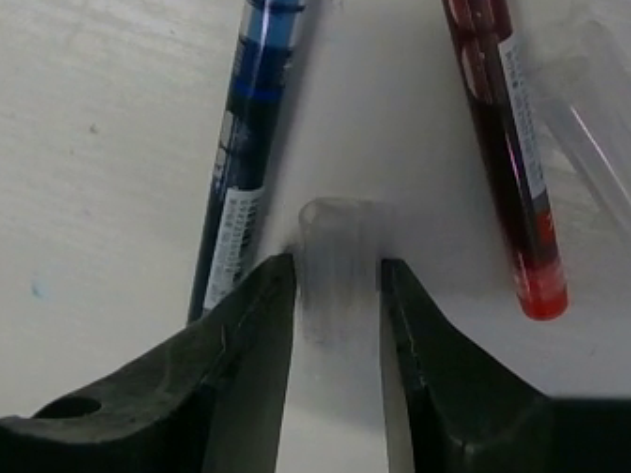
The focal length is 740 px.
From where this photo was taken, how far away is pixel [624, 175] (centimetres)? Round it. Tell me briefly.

Pixel [624, 175] is at a depth of 13 cm.

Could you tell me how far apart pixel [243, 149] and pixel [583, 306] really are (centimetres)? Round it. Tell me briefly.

Straight-line distance, pixel [243, 149] to pixel [583, 306]: 7 cm.

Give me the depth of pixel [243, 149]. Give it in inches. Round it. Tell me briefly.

The depth of pixel [243, 149] is 5 in.

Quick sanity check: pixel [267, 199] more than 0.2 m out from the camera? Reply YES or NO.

NO

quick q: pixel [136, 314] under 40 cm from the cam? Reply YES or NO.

YES

